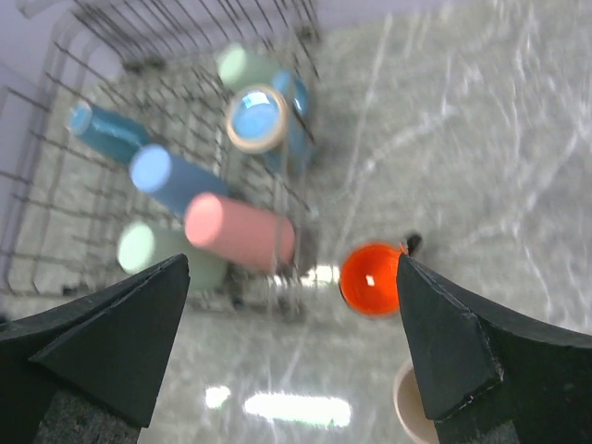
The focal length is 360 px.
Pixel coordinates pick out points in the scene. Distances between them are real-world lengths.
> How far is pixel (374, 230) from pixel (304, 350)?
19.8 cm
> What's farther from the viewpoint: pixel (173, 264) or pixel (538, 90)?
pixel (538, 90)
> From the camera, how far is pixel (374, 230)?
53.1 cm
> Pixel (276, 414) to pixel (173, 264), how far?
45.1 cm
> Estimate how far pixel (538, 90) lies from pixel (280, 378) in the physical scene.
55.2 cm
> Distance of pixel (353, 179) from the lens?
56.1 cm
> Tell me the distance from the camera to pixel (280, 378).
51.7 cm
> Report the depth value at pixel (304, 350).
51.7 cm
